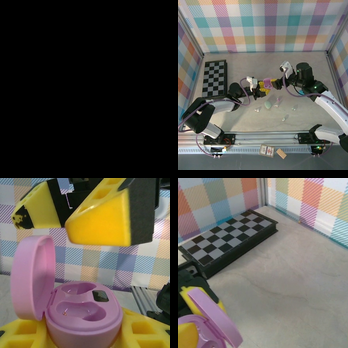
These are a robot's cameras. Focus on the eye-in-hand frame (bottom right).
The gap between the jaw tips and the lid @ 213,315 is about 1.6 inches.
